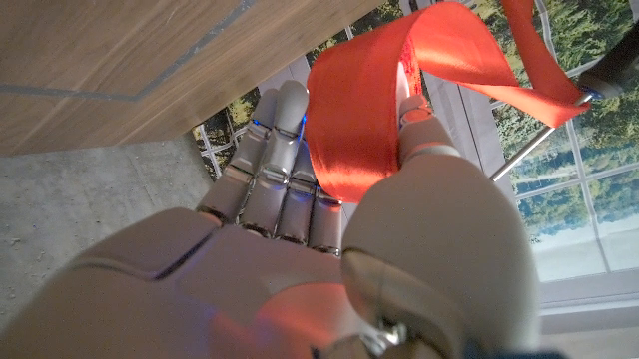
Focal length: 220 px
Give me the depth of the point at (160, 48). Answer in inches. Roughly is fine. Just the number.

12

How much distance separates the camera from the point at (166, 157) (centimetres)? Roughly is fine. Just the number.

67

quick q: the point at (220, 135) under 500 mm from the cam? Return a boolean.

false

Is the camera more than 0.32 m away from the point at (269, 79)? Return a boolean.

true

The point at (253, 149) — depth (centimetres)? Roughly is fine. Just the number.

11

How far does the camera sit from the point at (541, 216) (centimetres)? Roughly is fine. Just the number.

49

